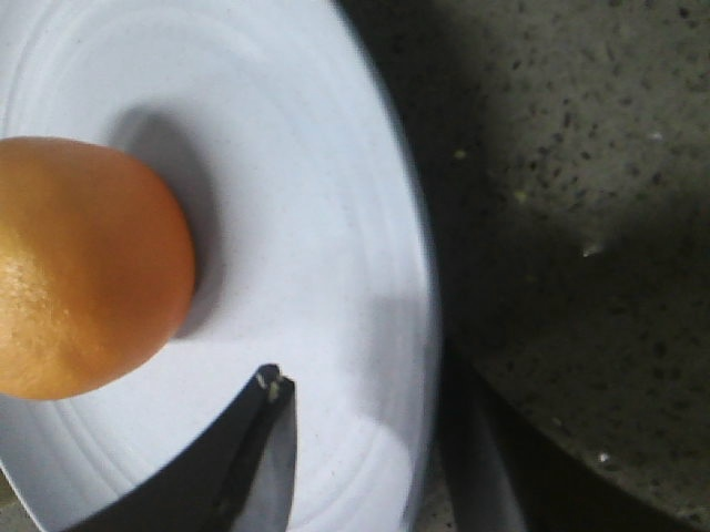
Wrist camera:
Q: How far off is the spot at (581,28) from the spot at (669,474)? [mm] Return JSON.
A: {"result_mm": 92}
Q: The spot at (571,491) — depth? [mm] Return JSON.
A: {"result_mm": 68}
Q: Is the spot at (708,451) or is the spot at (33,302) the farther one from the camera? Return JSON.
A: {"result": "spot at (33,302)"}
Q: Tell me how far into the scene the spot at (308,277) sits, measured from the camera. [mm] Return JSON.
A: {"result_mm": 150}
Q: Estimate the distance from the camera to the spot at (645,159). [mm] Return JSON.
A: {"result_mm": 106}
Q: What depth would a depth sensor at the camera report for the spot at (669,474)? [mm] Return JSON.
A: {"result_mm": 113}
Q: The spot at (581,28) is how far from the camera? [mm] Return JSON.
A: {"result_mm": 108}
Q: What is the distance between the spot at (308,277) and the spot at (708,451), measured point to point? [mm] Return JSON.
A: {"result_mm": 97}
